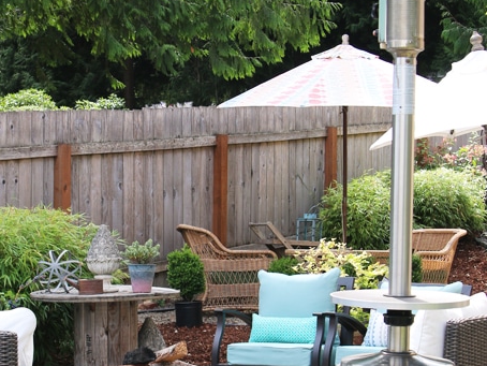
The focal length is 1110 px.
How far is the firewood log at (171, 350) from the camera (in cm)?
559.0
